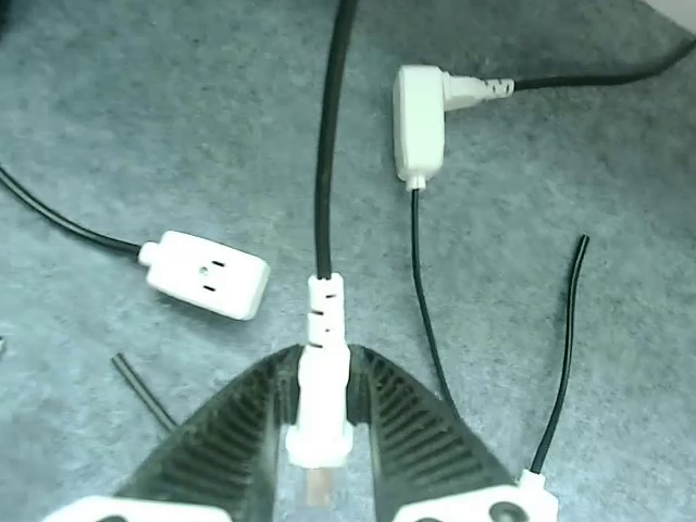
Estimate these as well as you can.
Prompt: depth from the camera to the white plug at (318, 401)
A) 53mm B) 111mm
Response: B)

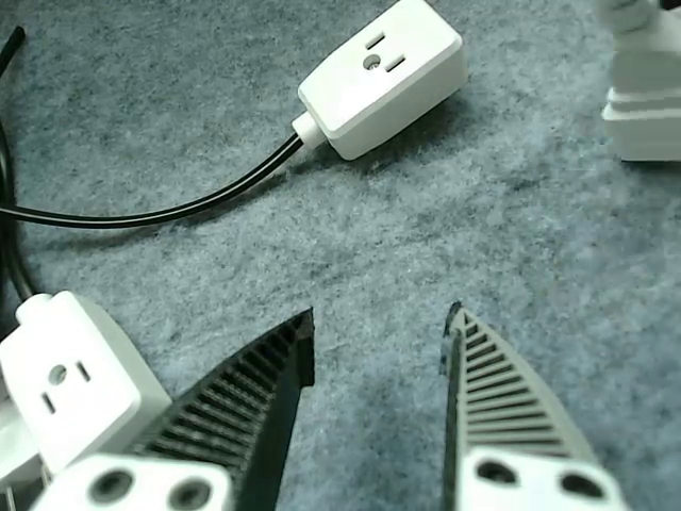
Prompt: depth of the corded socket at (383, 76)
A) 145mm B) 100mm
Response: A)

